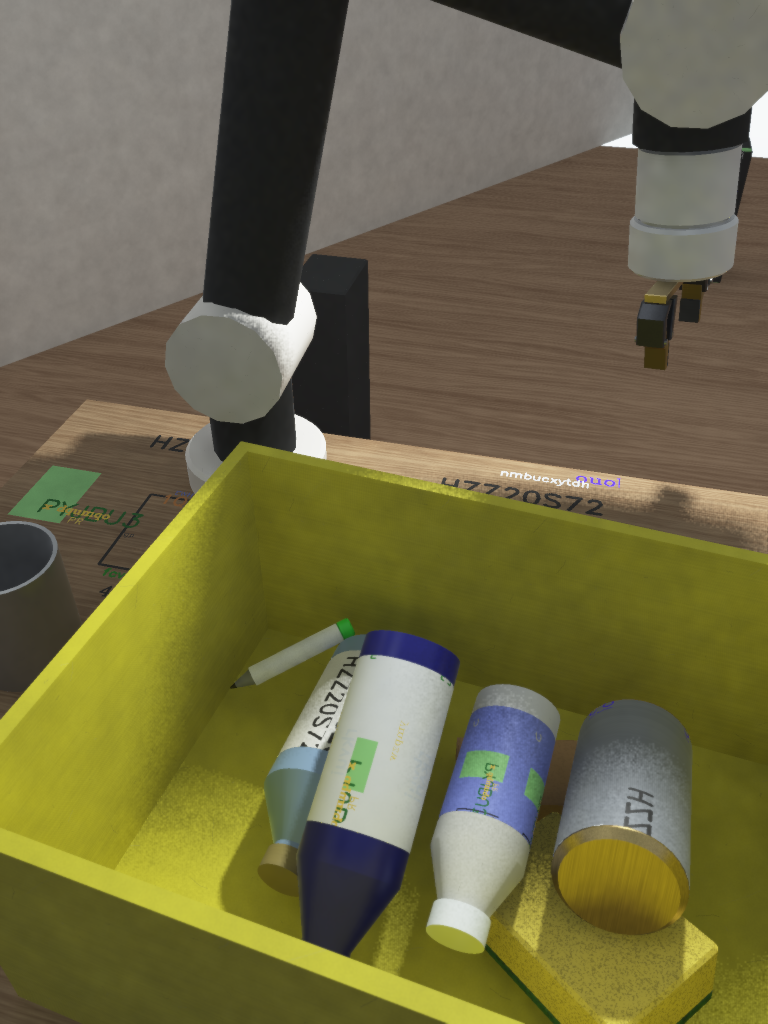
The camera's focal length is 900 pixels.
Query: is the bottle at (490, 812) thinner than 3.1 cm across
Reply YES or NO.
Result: NO.
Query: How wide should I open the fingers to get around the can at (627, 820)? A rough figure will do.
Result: 7 cm.
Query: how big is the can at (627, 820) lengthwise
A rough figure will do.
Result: 13 cm.
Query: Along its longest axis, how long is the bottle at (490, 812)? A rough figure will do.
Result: 14 cm.
